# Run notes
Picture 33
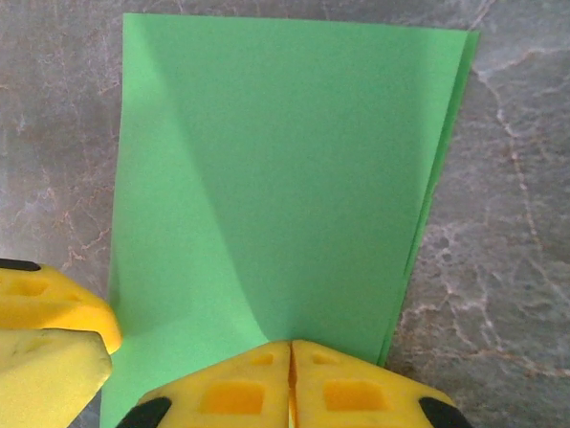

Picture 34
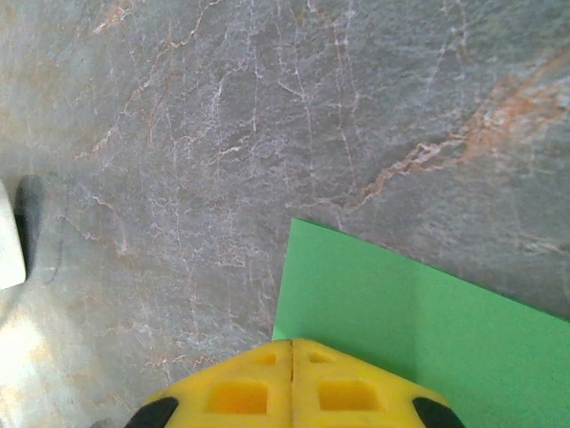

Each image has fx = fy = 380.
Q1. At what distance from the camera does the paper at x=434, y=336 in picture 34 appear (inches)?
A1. Somewhere near 2.7 inches.

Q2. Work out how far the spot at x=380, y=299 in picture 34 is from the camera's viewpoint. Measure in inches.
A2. 3.1 inches, roughly.

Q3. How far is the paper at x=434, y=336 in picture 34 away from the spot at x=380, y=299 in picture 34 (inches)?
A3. My estimate is 0.5 inches.

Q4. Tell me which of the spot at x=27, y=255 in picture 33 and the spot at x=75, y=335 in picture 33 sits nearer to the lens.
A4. The nearer one is the spot at x=75, y=335 in picture 33.

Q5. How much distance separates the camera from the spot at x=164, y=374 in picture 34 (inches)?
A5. Roughly 5.8 inches from the viewpoint.

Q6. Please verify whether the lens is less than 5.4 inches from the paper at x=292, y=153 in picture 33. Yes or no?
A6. Yes.

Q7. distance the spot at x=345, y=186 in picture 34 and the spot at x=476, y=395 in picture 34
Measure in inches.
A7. They're about 1.9 inches apart.

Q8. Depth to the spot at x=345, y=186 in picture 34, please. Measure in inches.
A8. It's 3.3 inches away.

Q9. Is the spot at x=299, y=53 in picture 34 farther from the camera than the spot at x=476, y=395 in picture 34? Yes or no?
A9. Yes.

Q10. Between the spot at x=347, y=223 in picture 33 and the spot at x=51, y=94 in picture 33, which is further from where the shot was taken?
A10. The spot at x=51, y=94 in picture 33 is farther.

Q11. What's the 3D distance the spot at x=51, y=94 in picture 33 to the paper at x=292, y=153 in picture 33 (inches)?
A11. My estimate is 4.9 inches.

